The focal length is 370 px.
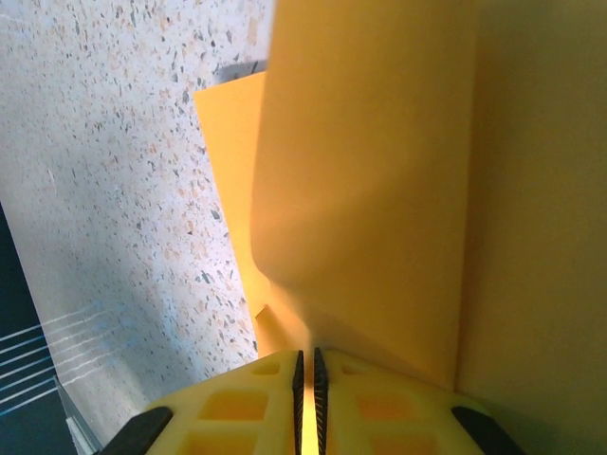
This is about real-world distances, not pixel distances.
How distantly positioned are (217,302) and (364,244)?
71mm

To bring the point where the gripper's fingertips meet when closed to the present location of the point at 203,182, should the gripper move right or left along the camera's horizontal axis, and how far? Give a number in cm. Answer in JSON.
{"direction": "left", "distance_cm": 3.2}

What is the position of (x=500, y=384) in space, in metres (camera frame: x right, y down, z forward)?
(0.032, 0.025, 0.061)

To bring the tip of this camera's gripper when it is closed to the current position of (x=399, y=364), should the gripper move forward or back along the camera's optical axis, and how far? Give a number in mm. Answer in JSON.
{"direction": "back", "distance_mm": 19}

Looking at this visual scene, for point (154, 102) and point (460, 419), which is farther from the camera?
point (154, 102)

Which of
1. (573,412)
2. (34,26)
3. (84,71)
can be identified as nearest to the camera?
(573,412)

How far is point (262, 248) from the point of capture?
0.095 meters

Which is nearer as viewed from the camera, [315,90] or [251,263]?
[315,90]

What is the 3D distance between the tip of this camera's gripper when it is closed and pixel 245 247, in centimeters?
3.6

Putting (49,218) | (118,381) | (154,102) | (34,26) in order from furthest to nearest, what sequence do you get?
(49,218), (118,381), (34,26), (154,102)

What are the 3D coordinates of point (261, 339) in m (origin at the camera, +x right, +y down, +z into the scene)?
(-0.013, 0.031, 0.108)

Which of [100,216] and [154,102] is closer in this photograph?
[154,102]

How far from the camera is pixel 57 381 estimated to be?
586 millimetres

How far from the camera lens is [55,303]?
0.388m

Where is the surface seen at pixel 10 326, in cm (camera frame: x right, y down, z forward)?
(-43.8, 14.2, 54.7)

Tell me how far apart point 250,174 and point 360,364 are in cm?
5.1

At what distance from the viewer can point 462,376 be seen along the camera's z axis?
65 mm

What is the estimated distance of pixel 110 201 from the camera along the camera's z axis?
177 mm

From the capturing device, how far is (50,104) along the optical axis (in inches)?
8.14

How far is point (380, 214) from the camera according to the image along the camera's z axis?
0.068 meters

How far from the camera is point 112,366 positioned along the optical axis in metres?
0.270

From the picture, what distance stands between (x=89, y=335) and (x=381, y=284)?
0.306 meters

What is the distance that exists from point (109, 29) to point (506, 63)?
13.6 centimetres

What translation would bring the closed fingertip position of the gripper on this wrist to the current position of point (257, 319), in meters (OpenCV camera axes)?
(-0.015, -0.009, 0.014)

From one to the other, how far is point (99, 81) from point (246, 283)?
11.0cm

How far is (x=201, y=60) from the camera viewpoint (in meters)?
0.097

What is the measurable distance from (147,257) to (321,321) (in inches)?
4.13
